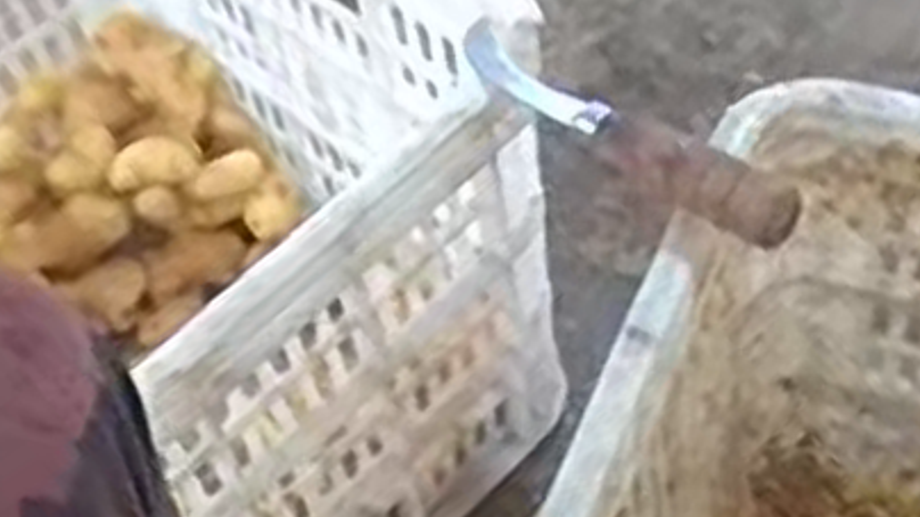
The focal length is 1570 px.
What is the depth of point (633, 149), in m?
0.620
